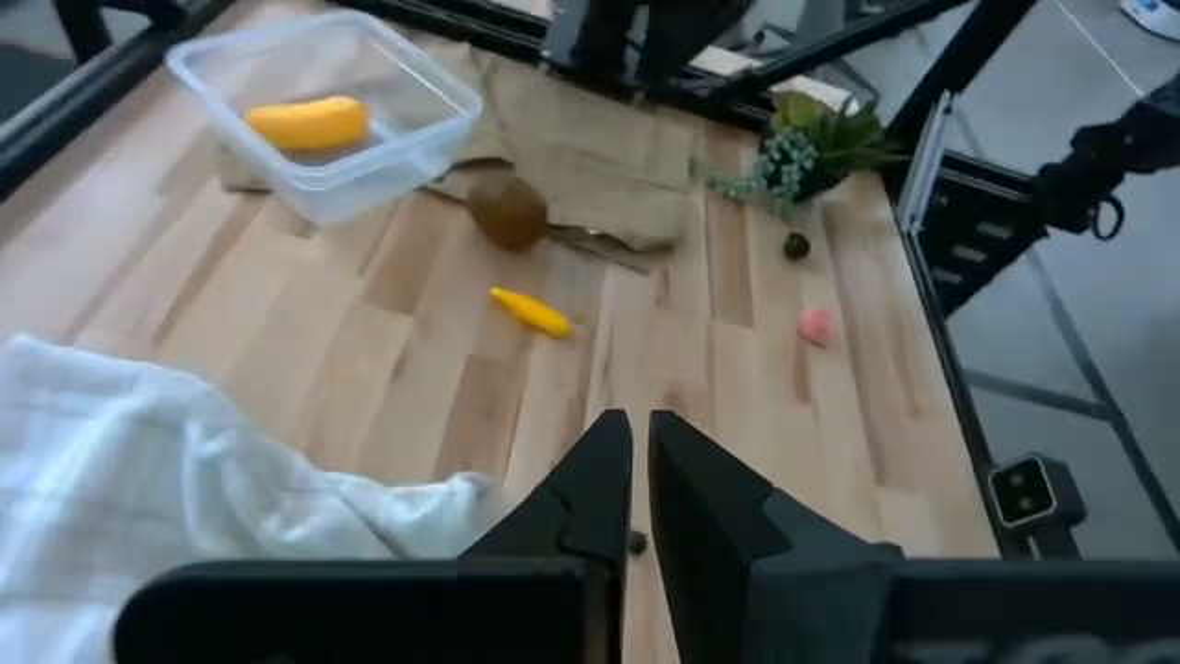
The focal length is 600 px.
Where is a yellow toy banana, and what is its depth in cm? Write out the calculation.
Location: (530, 310)
Edge pixels: (490, 291), (569, 331)
Size in pixels = √((569 - 490)² + (331 - 291)²) = 89 px
True size ≈ 6.5 cm
Depth = focal length × true size / size in pixels = 600 × 6.5 / 89 = 43.8 cm
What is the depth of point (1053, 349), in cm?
216.1
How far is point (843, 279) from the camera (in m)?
0.57
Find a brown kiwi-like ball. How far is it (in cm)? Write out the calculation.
Location: (506, 203)
Edge pixels: (477, 180), (537, 240)
Size in pixels = √((537 - 477)² + (240 - 180)²) = 85 px
True size ≈ 6.6 cm
Depth = focal length × true size / size in pixels = 600 × 6.6 / 85 = 46.6 cm
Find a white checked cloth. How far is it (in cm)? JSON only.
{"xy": [150, 487], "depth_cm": 26.6}
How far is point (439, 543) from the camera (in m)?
0.30
